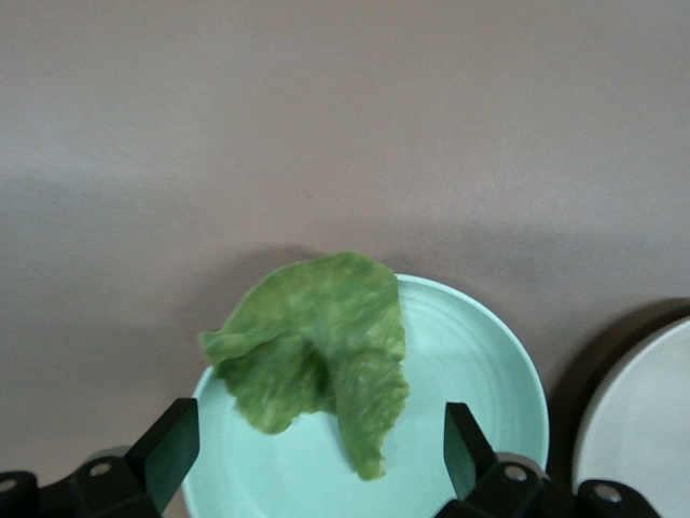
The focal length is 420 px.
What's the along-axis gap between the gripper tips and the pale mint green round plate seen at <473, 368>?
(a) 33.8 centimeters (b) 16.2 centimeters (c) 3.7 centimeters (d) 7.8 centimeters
(d)
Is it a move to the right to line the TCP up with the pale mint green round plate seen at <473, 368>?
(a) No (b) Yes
(b)
